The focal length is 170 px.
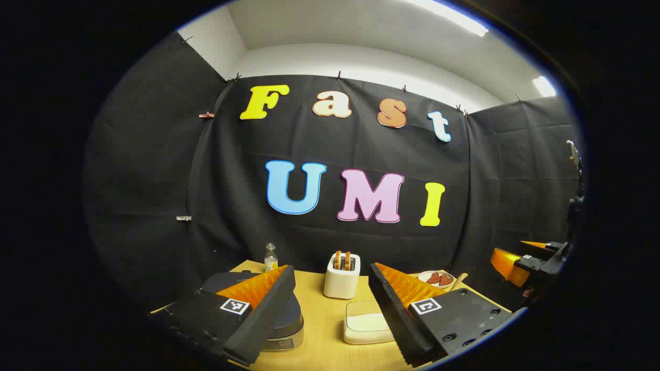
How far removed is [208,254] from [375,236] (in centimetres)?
102.6

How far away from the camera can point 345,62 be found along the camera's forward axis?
37.25 inches

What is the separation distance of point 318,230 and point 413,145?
77.0 centimetres

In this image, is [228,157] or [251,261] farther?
[228,157]

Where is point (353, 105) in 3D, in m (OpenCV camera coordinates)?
(0.141, -0.548, 0.897)

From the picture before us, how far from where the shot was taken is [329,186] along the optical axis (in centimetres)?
85.7

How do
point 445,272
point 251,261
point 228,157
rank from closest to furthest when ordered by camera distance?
point 445,272 < point 251,261 < point 228,157

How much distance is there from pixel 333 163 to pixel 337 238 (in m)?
0.446

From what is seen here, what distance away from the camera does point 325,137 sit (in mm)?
881

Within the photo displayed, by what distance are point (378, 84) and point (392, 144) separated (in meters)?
0.518

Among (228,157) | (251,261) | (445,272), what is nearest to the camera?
(445,272)

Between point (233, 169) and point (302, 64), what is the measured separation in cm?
100.0

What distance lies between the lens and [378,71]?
0.939m

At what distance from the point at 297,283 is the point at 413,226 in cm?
69.8

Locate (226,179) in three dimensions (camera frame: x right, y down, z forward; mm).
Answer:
(-594, -43, 840)

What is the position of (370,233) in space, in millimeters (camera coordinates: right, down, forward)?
(213, 286, 839)

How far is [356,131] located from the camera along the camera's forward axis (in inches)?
34.79

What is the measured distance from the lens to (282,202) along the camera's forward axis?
84.3 centimetres

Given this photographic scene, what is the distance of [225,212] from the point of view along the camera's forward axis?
0.824 m

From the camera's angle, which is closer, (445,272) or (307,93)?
(445,272)

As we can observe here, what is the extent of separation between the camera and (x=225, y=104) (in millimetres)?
894

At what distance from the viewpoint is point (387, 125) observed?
88.2 cm

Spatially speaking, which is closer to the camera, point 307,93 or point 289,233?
point 289,233
